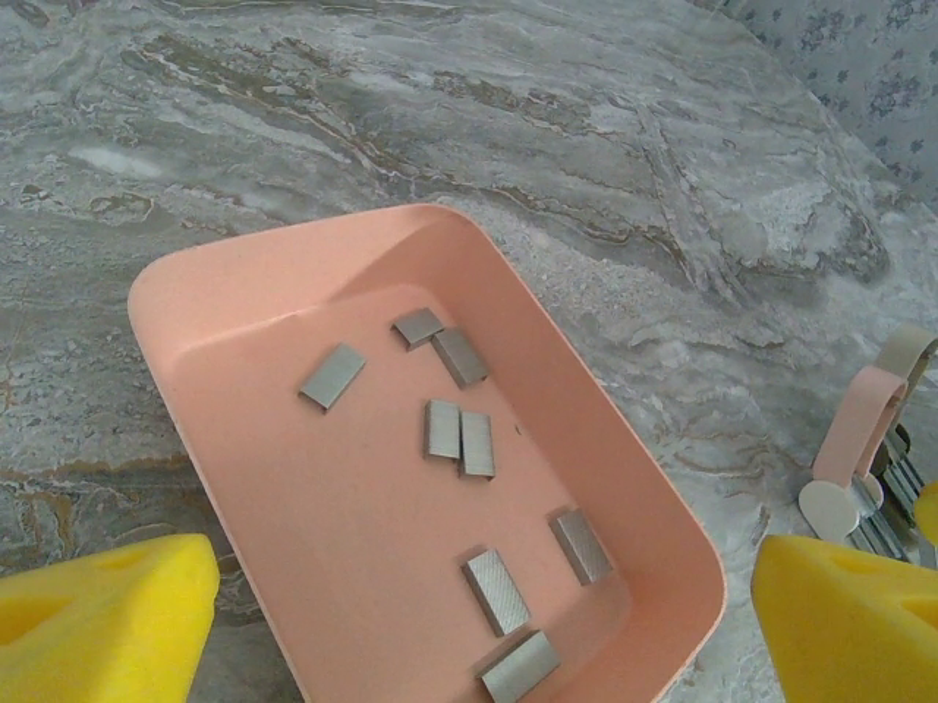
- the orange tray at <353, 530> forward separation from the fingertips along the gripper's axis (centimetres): 8
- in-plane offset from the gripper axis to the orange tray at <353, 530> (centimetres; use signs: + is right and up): -4, -7
